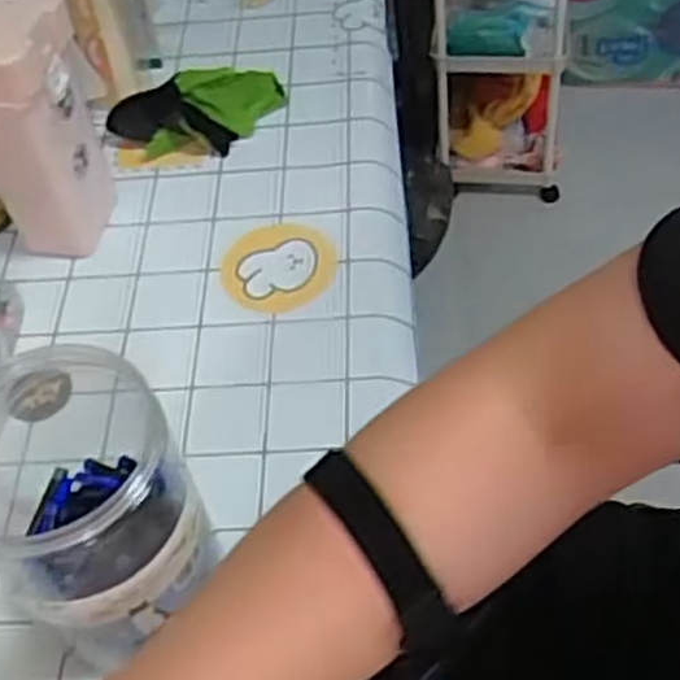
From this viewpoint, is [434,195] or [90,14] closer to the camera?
[90,14]

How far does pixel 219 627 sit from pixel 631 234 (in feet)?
5.759

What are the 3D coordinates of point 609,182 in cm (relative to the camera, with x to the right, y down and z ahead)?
(53.6, -31.4, 189.2)

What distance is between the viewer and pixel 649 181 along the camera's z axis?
191.2 centimetres

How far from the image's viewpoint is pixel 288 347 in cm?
63.1

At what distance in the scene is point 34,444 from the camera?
1.965 feet

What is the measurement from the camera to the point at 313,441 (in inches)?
22.96

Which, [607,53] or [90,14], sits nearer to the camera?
[90,14]

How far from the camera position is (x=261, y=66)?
813 mm

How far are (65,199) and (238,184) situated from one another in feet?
0.412

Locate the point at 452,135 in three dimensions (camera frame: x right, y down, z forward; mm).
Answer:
(204, -371, 1727)

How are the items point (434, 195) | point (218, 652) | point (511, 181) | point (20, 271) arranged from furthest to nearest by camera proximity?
point (511, 181) → point (434, 195) → point (20, 271) → point (218, 652)

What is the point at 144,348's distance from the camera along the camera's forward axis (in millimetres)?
636

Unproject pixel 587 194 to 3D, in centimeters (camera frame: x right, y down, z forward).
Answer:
(48.8, -28.9, 188.1)

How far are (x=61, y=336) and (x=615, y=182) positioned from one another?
1477 millimetres

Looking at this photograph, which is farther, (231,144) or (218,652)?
(231,144)

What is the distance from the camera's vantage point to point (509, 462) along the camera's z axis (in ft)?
1.300

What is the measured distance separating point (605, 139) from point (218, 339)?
1.424 m

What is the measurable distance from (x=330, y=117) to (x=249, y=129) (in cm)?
6.6

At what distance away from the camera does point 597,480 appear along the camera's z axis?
400mm

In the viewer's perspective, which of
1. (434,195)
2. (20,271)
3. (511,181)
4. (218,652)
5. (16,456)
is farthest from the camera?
(511,181)

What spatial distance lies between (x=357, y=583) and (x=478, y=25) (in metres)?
1.355

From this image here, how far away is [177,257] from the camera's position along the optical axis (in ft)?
2.252
